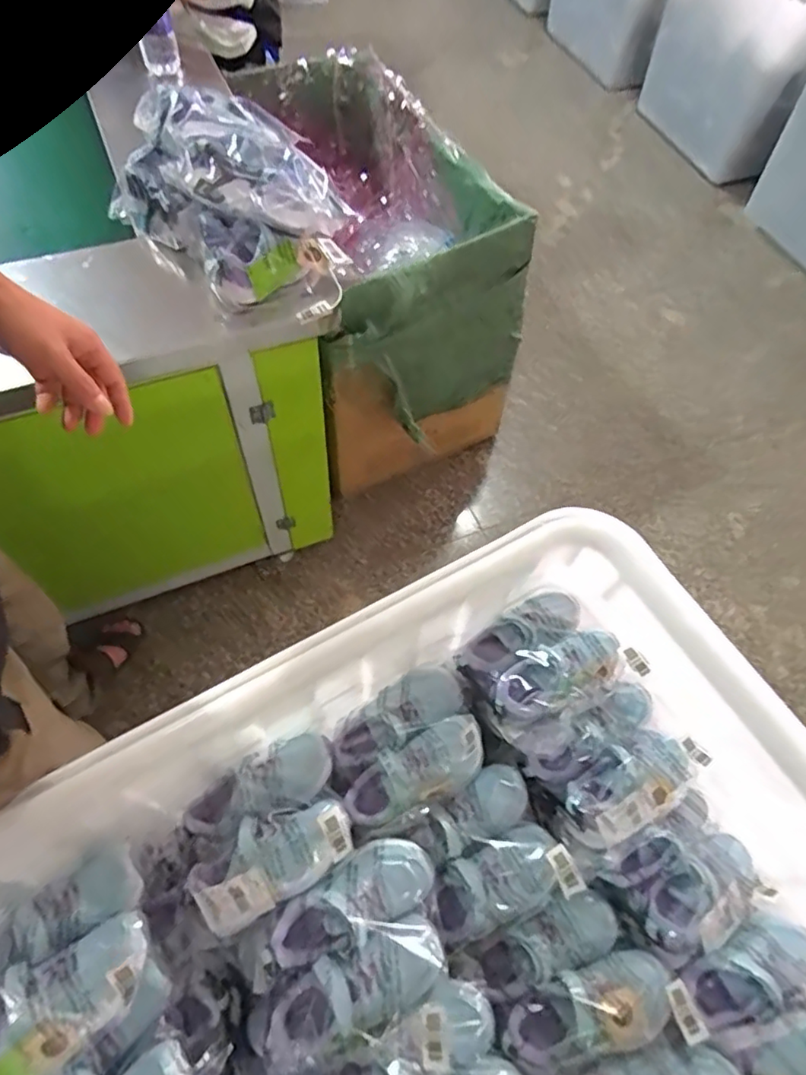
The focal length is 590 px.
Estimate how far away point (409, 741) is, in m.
0.713
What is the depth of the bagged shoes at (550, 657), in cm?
78.6
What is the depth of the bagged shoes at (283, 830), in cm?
69.0
